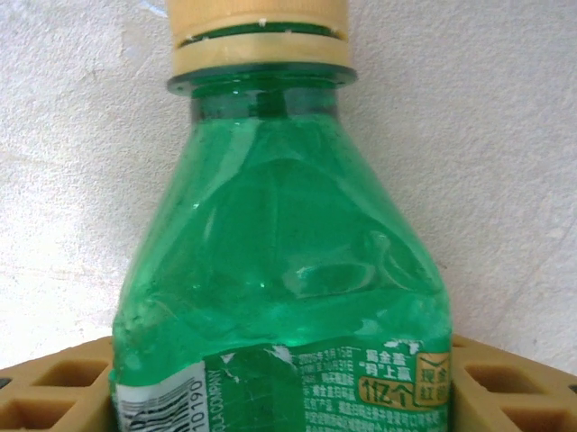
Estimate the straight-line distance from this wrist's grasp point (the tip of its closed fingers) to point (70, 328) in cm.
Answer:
6.2

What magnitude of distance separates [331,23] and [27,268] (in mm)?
98

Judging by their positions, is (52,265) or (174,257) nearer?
(174,257)

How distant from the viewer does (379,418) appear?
6.0 centimetres

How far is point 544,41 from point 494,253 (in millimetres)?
46

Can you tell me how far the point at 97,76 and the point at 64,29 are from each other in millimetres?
12

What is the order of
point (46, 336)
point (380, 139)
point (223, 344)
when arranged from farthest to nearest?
point (46, 336), point (380, 139), point (223, 344)

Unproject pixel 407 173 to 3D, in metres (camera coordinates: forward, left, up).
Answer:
(0.081, -0.028, 0.009)

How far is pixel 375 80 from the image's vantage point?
0.247 feet

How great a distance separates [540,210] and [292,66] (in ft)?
0.214

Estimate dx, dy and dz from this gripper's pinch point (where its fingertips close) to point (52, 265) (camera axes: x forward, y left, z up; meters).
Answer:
(0.001, 0.064, 0.020)

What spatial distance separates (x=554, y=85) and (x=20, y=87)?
0.118m

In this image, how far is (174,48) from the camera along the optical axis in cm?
6.8

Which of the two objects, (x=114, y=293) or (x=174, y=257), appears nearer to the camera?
(x=174, y=257)

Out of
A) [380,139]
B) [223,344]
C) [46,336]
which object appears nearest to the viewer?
[223,344]

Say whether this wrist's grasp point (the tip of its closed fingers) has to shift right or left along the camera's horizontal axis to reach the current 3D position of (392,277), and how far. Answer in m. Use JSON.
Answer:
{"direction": "right", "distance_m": 0.018}

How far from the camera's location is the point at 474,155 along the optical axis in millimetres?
78

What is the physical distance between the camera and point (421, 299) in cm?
6.1

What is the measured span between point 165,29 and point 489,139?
0.074 metres

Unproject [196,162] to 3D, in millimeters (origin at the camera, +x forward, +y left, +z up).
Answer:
(66, 17, 10)

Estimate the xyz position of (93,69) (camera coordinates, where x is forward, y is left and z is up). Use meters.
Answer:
(0.079, 0.043, 0.032)

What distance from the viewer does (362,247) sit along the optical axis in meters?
0.062

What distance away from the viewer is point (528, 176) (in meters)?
0.079

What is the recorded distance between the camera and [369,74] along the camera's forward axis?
0.247 ft

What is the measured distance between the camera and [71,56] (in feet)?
0.258

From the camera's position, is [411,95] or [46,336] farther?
[46,336]
